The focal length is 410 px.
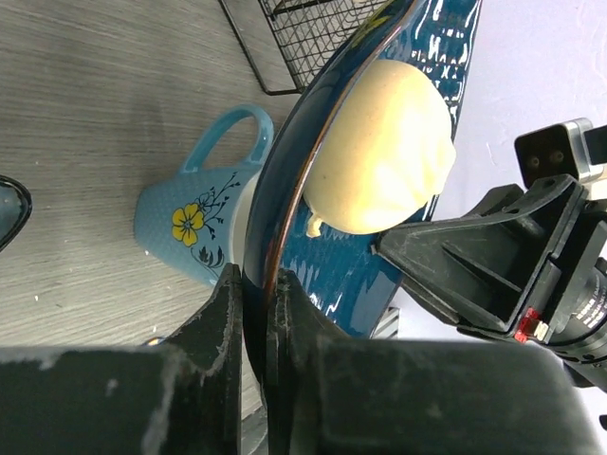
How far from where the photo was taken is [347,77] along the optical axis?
0.114m

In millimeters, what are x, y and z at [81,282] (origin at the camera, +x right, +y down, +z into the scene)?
(-141, 35, 248)

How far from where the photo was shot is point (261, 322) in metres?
0.108

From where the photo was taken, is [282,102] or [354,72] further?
[282,102]

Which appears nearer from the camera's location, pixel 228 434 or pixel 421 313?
pixel 228 434

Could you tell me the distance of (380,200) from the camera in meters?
0.139

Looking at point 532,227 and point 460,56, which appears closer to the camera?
point 460,56

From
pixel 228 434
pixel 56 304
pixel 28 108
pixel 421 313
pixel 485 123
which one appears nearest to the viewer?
pixel 228 434

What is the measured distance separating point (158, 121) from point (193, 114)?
35mm

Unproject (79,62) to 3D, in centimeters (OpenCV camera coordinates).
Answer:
(-13.5, -10.0, 23.4)

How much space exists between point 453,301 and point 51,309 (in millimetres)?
233

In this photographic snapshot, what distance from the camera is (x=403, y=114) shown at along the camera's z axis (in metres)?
0.133

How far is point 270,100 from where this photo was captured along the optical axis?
1.299 feet

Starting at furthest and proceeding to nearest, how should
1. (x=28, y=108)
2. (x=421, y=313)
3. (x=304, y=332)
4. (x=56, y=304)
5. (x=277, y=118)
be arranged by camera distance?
(x=421, y=313)
(x=277, y=118)
(x=56, y=304)
(x=28, y=108)
(x=304, y=332)

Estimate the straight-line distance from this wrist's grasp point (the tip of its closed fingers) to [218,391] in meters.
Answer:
0.101

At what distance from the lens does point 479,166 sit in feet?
2.269

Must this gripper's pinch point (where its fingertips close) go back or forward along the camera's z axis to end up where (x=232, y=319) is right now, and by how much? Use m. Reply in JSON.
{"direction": "back", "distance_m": 0.054}

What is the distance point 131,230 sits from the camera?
0.909 ft

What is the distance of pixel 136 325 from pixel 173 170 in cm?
11.8

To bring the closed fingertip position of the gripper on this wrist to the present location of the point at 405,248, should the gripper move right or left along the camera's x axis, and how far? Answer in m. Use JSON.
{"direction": "right", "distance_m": 0.069}

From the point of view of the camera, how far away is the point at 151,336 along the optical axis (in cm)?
30.0

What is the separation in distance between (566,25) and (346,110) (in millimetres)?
659

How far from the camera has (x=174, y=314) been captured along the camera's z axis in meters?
0.317

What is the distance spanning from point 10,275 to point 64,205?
1.92 inches

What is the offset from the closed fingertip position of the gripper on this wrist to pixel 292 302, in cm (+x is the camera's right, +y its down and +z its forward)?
(1.2, 0.1, -4.1)

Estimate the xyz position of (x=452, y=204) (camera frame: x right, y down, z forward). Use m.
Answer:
(0.252, -0.040, 0.718)

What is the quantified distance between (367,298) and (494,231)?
0.082m
